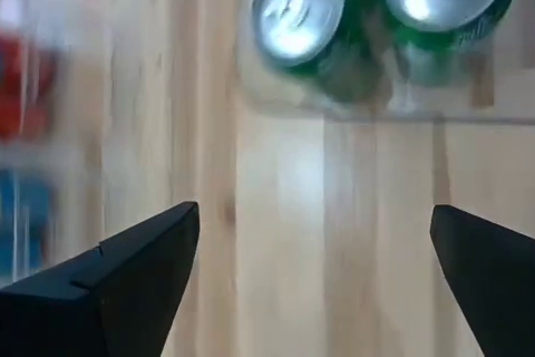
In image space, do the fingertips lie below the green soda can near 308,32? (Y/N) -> Y
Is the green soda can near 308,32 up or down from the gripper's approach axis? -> up
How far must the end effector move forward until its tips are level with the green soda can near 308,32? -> 10.2cm
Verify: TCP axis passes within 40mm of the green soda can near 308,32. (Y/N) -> N
